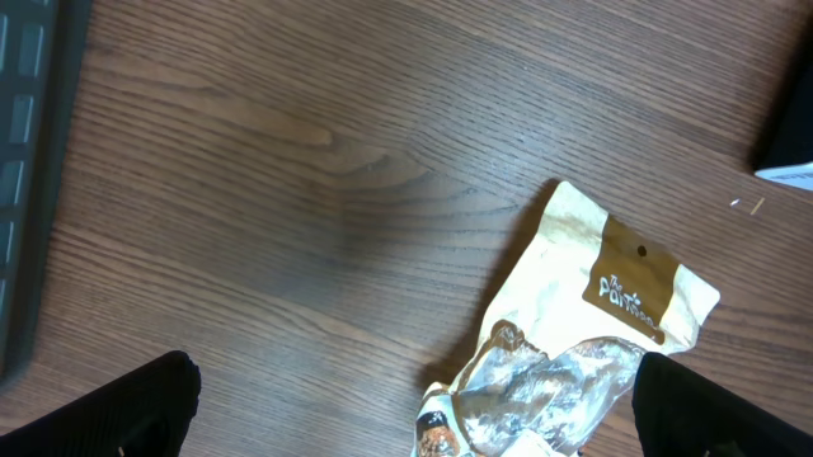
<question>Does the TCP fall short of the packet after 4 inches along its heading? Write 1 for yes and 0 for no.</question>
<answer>1</answer>
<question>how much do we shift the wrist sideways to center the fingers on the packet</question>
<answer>Right: 4.9 inches</answer>
